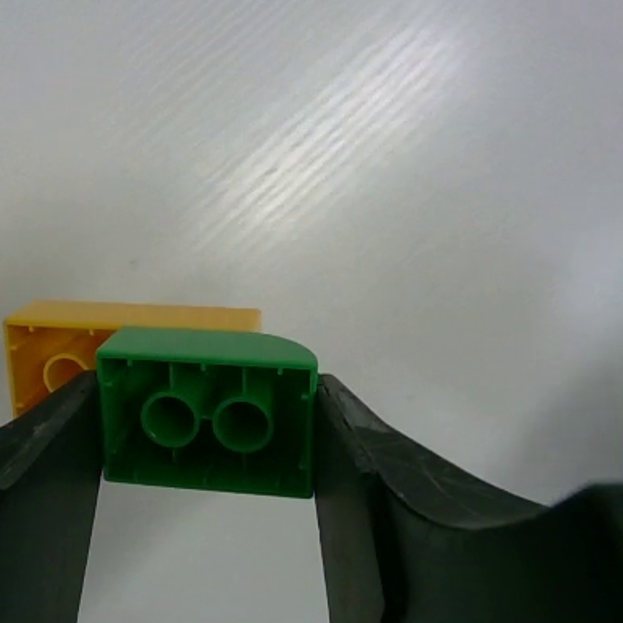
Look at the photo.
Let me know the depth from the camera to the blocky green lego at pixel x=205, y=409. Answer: 13.3 cm, roughly.
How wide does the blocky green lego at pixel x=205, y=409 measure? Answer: Something like 4.5 cm.
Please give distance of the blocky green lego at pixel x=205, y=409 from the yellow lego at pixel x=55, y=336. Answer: My estimate is 6.2 cm.
